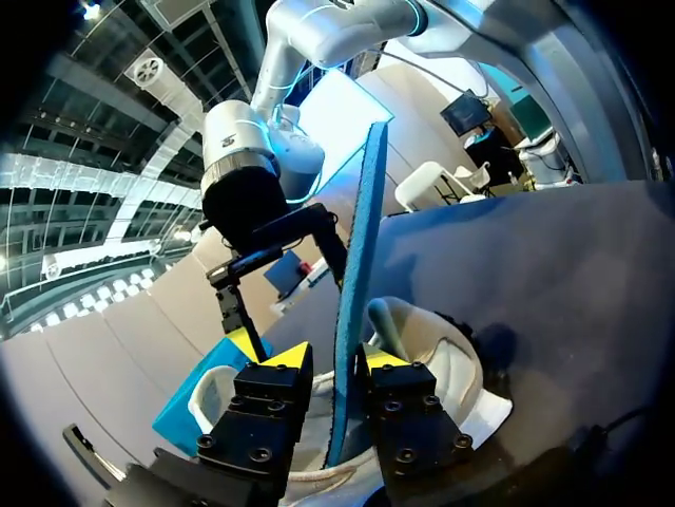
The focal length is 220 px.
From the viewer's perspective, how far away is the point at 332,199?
6.892 feet

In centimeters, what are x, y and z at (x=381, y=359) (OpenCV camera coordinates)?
(2.0, 4.5, 9.1)

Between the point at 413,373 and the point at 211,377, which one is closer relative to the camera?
the point at 413,373

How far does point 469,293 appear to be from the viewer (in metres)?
0.230

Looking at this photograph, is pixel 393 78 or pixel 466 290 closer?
pixel 466 290

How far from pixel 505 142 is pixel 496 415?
255.2 cm

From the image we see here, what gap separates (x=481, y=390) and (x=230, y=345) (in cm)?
55.6

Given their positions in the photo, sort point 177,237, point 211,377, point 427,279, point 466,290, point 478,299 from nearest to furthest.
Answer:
point 211,377 → point 478,299 → point 466,290 → point 427,279 → point 177,237

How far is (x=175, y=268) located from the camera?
7.146 ft

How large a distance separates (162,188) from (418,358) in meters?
6.169

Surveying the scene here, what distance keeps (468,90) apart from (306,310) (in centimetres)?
224.4

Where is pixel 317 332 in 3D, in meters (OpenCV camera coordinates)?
(-0.041, 0.174, 0.508)

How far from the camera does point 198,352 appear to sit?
193.5 centimetres

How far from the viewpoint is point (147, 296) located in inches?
70.49

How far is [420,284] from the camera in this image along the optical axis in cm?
33.8

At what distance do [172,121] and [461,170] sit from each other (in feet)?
16.717

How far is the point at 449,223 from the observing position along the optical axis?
1.381 feet

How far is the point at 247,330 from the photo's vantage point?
17.0 cm

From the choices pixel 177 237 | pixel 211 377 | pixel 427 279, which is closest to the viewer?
pixel 211 377

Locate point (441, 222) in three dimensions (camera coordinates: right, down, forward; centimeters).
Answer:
(23.7, -8.1, 45.6)

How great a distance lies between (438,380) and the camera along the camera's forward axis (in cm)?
8.9

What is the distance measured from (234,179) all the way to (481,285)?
0.274 metres

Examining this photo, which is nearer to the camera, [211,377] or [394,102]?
[211,377]
